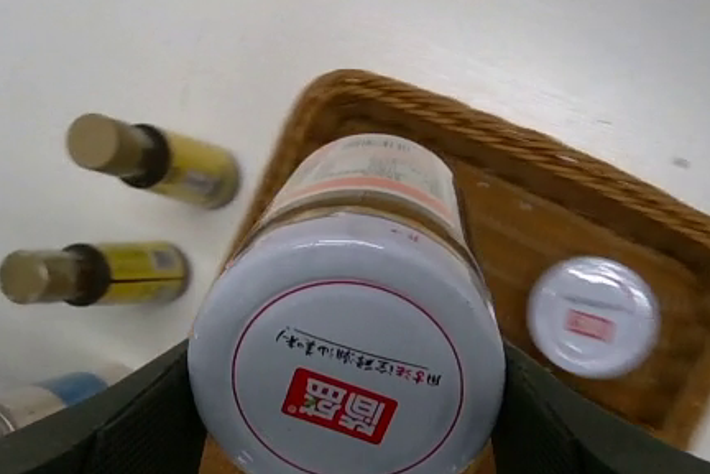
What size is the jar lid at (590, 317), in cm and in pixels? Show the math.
True size ≈ 6.4 cm
Edge pixels: (528, 317), (658, 317)
Size in the image = 658 - 528 = 130 px
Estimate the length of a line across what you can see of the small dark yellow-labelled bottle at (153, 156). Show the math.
True size ≈ 3.4 cm
Edge pixels: (143, 188), (162, 130)
Size in the image = √((162 - 143)² + (188 - 130)²) = 61 px
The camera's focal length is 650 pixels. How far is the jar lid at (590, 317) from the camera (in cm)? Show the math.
Distance = focal length × true size / size in the image = 650 × 6.4 / 130 = 32.0 cm
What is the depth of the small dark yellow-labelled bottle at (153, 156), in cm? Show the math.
Distance = focal length × true size / size in the image = 650 × 3.4 / 61 = 36.2 cm
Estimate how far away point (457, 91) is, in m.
0.44
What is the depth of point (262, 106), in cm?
46.0
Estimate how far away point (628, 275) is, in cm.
32.5
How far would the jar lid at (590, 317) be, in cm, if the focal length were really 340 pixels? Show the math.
Distance = focal length × true size / size in the image = 340 × 6.4 / 130 = 16.7 cm
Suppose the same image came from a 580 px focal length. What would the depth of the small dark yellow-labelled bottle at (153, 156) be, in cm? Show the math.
Distance = focal length × true size / size in the image = 580 × 3.4 / 61 = 32.3 cm
